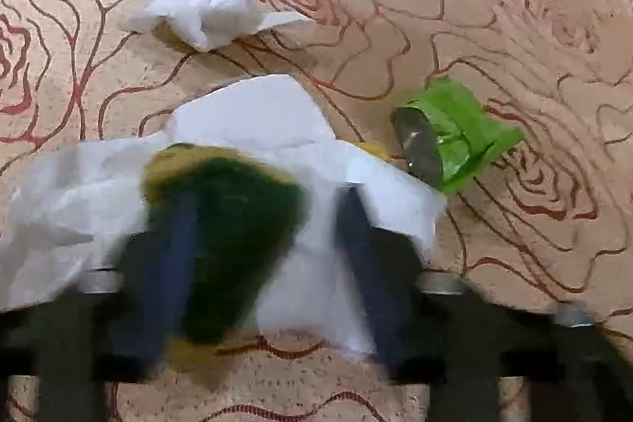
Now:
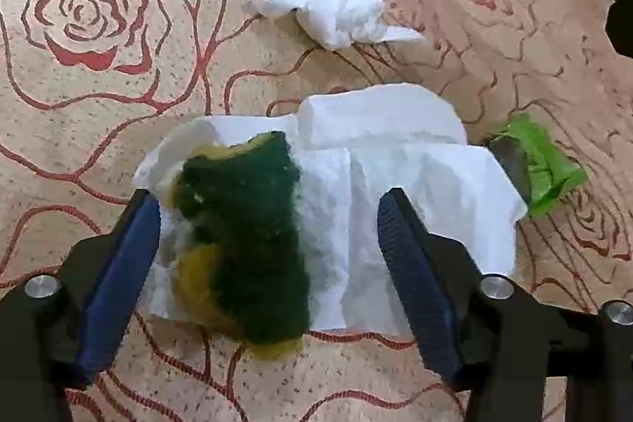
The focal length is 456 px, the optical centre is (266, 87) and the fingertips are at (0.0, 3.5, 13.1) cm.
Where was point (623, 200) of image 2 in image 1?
[582, 150]
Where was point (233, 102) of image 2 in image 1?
[107, 124]
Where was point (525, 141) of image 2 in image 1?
[430, 111]
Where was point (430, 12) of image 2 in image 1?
out of view
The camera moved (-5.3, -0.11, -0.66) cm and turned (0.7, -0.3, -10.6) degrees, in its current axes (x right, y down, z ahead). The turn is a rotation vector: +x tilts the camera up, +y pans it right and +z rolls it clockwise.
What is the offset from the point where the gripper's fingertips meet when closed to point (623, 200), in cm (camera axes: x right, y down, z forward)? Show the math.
In image 1: (582, 150)
Lens distortion: too large to triangulate
Estimated depth ≈ 20.4 cm
Right of the camera ≈ 21.3 cm
Down from the camera ≈ 6.7 cm
From the fingertips = (right, down, depth) − fingertips = (21.3, 6.7, 20.4) − (0.0, 3.5, 13.1) = (21.3, 3.2, 7.3) cm
Between the fingers? no
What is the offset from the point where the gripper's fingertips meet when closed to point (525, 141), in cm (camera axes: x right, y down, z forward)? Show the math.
In image 1: (430, 111)
Lens distortion: too large to triangulate
Estimated depth ≈ 18.2 cm
Right of the camera ≈ 11.7 cm
Down from the camera ≈ 2.4 cm
From the fingertips = (right, down, depth) − fingertips = (11.7, 2.4, 18.2) − (0.0, 3.5, 13.1) = (11.7, -1.1, 5.1) cm
Between the fingers? no
